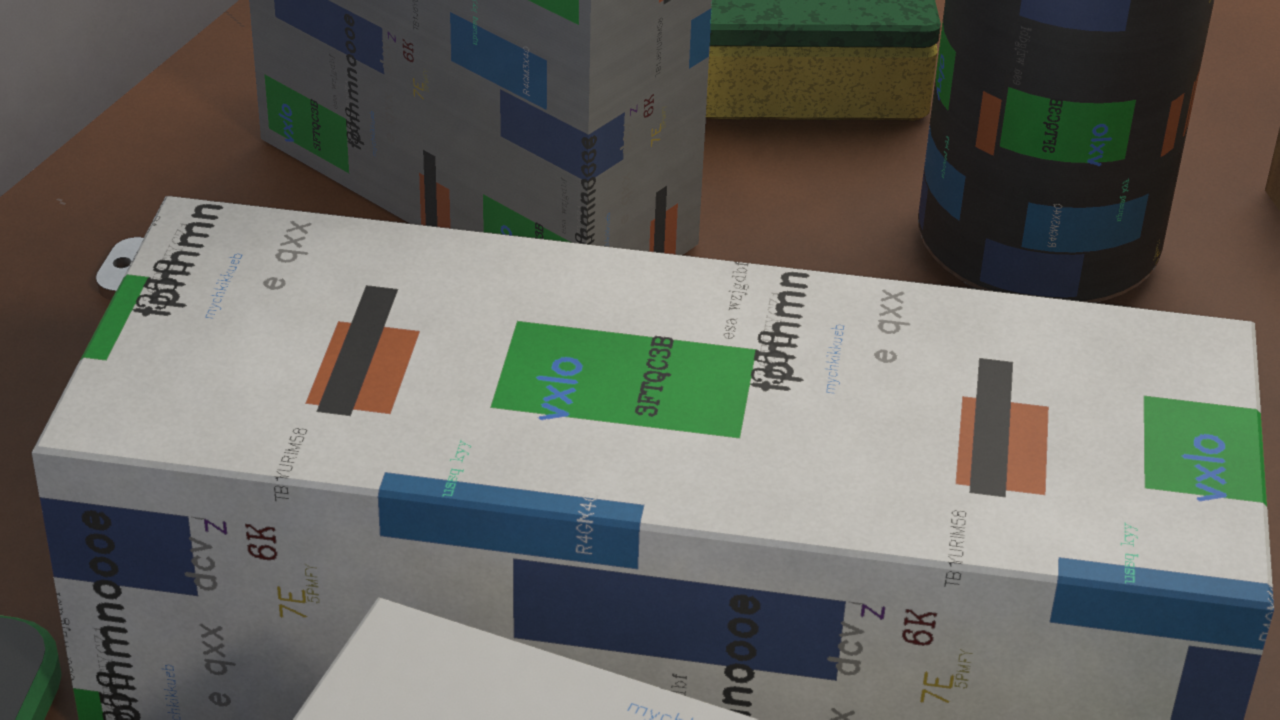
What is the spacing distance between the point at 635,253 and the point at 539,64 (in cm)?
7.2

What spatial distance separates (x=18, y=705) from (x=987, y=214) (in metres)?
0.217

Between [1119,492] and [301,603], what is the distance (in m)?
0.130

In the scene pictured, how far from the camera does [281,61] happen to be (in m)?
0.534

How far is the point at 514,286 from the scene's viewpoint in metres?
0.411

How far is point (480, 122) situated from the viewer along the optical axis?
497 millimetres

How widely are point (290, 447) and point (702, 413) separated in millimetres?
65

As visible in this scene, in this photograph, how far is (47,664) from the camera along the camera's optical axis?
16.49 inches

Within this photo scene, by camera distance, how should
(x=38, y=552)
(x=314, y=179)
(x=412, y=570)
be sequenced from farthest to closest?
1. (x=314, y=179)
2. (x=38, y=552)
3. (x=412, y=570)

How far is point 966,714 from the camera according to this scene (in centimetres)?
38.2

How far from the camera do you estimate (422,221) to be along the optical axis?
528 mm

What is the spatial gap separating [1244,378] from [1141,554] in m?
0.048

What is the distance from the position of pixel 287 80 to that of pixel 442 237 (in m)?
0.129

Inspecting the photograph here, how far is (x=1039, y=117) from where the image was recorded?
48.2cm

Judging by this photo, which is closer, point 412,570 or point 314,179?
point 412,570

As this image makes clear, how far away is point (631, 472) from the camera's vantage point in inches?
14.80

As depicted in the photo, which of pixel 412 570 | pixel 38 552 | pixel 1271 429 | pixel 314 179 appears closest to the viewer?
pixel 412 570

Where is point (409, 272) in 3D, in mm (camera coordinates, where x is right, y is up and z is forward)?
(-39, 15, 413)

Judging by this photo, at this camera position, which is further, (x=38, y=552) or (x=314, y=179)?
(x=314, y=179)

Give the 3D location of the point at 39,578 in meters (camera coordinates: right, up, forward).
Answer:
(-0.110, -0.040, 0.445)

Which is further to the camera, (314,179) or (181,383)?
(314,179)

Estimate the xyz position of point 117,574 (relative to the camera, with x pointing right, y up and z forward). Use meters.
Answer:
(-0.084, -0.034, 0.391)

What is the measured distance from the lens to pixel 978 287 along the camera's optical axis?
1.684 ft
